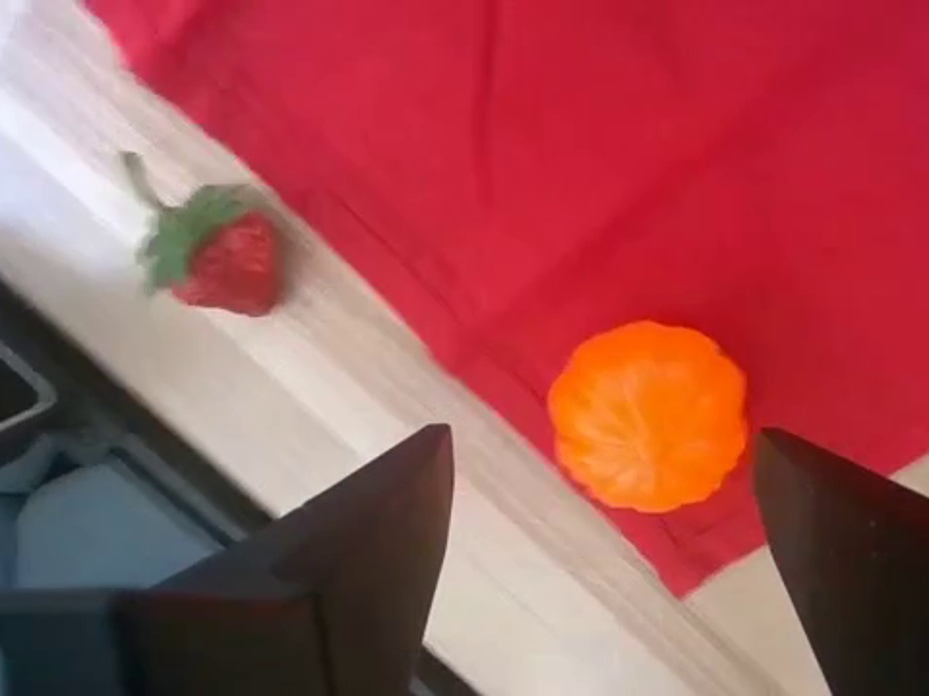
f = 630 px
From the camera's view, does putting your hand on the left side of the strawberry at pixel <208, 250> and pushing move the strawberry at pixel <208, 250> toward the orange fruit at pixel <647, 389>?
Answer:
Yes
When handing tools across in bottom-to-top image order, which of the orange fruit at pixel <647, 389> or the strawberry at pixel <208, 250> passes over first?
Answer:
The orange fruit
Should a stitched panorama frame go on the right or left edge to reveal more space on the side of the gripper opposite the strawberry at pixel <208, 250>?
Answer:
Right
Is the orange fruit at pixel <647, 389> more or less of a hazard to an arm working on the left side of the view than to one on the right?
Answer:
Less
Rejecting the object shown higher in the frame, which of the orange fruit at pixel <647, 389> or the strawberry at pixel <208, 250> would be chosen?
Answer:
The orange fruit
